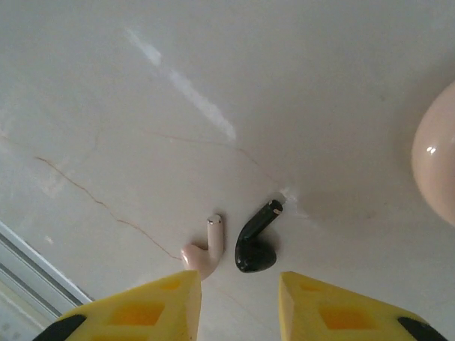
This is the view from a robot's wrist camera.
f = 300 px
The horizontal offset in the image from the tool tip to the black earbud located at x=255, y=255 is 7 mm to the right.
The horizontal offset in the image from the tool tip to the pale pink stemmed plastic earbud located at x=202, y=261 is 16 mm to the left.
Depth-wise, along the approach, the pale pink stemmed plastic earbud located at x=202, y=261 lies in front of the fingers by 28 mm.
